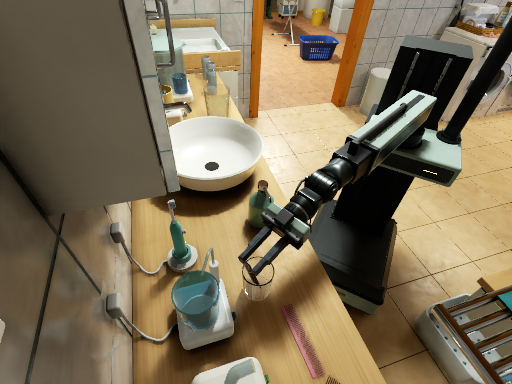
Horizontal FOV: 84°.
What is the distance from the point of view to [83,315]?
420mm

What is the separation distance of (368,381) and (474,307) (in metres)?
0.290

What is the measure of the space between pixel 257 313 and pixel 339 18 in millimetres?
5963

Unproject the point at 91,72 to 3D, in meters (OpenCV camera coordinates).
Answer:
(-0.158, -0.115, 0.272)

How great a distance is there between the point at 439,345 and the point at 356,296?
1.430 feet

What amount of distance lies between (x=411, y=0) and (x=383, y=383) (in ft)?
10.842

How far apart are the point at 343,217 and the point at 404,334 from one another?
0.684 metres

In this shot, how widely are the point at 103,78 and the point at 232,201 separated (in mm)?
722

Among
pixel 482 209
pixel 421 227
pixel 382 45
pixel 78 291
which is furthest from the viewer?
pixel 382 45

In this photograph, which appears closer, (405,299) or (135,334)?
(135,334)

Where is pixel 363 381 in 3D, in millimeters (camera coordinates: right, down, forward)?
(233, 411, 614)

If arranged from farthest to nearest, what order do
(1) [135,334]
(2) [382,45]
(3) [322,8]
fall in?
(3) [322,8] → (2) [382,45] → (1) [135,334]

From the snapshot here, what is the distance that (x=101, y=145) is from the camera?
32.4 cm

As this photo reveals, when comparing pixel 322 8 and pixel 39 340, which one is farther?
pixel 322 8

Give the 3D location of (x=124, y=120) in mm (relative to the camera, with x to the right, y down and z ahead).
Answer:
(-145, -79, 313)

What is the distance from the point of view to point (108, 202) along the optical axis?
38.2 centimetres

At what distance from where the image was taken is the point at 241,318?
0.698 metres

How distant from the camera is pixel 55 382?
0.315 m

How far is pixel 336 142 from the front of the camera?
2.776 metres

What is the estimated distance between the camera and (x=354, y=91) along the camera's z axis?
3.232 metres

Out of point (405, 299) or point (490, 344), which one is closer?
point (490, 344)

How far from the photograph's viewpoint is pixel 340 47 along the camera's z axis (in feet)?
16.004

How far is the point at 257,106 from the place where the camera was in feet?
9.709
